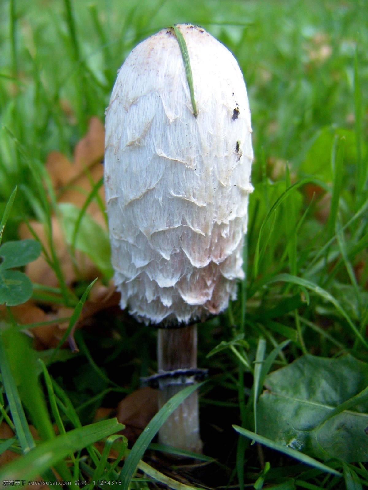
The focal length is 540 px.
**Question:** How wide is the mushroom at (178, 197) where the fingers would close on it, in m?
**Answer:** I'd put it at 0.041 metres.

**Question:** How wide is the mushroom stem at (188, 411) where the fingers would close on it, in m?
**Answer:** I'd put it at 0.013 metres.

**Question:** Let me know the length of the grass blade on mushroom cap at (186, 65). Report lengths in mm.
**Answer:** Probably 27 millimetres.

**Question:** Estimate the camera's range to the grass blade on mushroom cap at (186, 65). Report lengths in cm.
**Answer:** 15.2 centimetres or so.

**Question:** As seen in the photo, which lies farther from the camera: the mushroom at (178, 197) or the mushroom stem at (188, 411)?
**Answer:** Farther: the mushroom stem

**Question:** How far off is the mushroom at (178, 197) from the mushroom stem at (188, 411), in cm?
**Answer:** Just about 8.1 centimetres.

